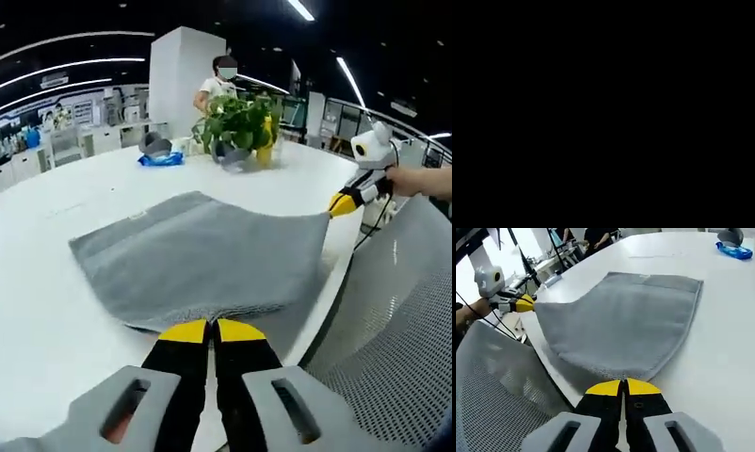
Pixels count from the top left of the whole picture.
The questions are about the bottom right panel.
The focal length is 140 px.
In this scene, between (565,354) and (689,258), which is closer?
(565,354)

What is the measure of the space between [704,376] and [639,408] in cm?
15.5

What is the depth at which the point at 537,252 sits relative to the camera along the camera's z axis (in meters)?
3.548

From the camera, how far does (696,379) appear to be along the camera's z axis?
0.547 ft

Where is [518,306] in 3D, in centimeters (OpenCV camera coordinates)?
(-21.0, -7.0, 27.8)

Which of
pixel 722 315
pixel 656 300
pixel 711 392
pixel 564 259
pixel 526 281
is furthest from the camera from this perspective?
pixel 564 259

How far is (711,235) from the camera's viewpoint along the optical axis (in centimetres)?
50.3

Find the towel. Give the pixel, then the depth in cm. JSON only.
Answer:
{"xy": [625, 319], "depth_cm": 29.7}

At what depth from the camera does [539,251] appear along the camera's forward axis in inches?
141.10

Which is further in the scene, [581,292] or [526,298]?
[581,292]

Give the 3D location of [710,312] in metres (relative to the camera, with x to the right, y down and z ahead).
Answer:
(0.209, -0.047, 0.219)

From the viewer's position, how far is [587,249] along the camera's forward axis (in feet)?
6.907

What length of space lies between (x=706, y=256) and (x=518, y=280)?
1.182 meters

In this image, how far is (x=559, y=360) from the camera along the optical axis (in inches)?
12.01

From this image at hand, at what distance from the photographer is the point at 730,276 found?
9.66 inches

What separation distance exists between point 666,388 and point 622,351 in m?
0.102

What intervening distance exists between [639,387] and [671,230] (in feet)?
9.833

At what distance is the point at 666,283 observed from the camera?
1.077 feet
